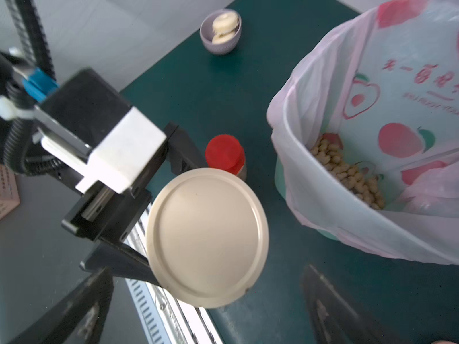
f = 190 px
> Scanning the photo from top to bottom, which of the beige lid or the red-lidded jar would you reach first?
the red-lidded jar
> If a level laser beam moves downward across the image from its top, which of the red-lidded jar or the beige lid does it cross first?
the red-lidded jar
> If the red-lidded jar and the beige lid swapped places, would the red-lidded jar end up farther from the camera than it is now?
no
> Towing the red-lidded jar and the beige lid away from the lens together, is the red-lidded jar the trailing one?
no
